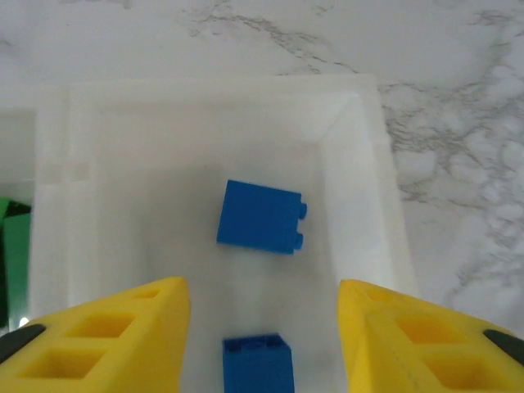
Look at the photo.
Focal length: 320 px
1. Euclidean distance, fingertips → the whole blue brick seen at column 260, row 217, in mm?
66 mm
